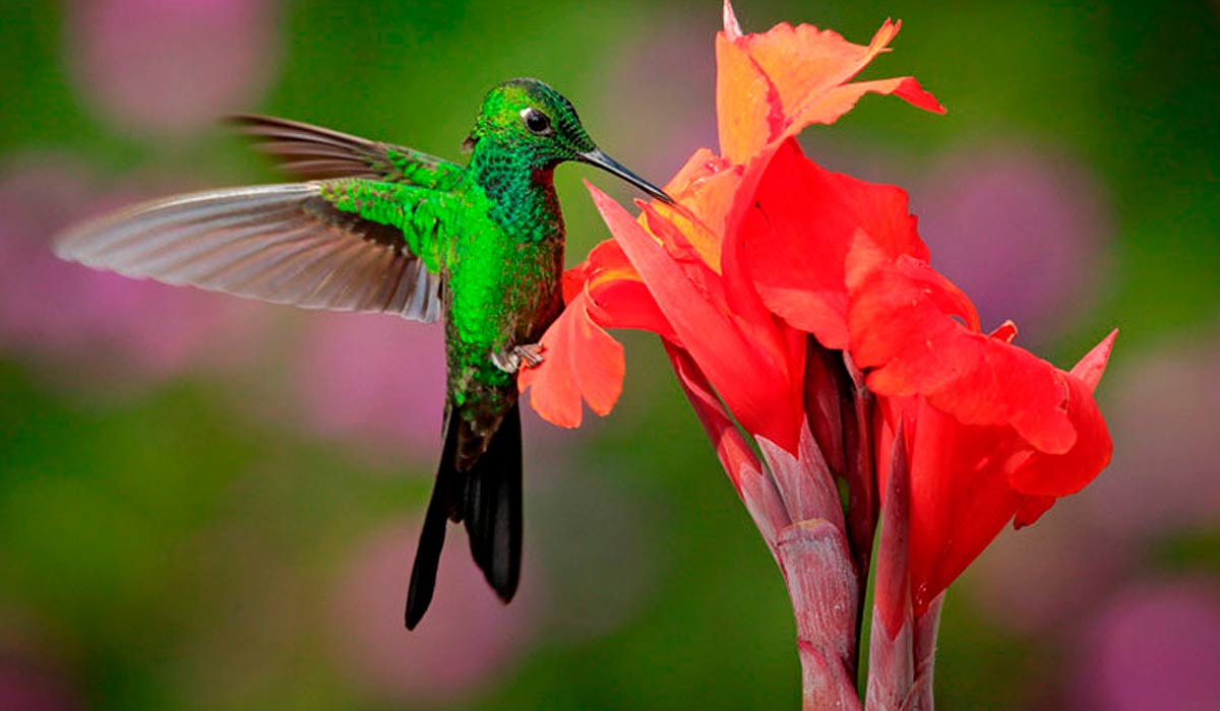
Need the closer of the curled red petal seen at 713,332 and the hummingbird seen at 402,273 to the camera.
the curled red petal
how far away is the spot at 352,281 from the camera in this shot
around 479 mm
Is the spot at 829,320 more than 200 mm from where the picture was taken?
yes
